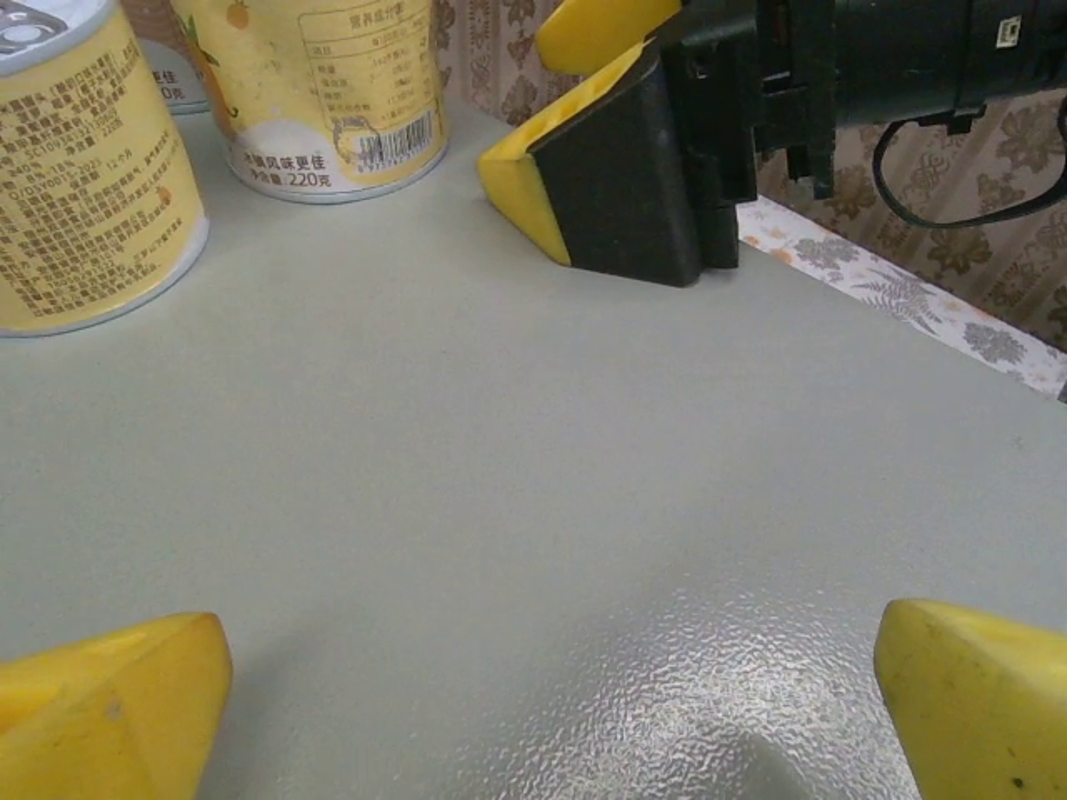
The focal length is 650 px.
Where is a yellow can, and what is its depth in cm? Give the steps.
Position in the image: (324, 87)
Edge pixels: (210, 101), (442, 101)
Apparent size = 442 - 210 = 232 px
Physical size ≈ 6.7 cm
Depth = focal length · physical size / apparent size = 650 · 6.7 / 232 = 18.8 cm
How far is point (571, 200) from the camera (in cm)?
16.9
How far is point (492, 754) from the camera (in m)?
0.108
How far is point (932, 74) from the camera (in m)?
0.165
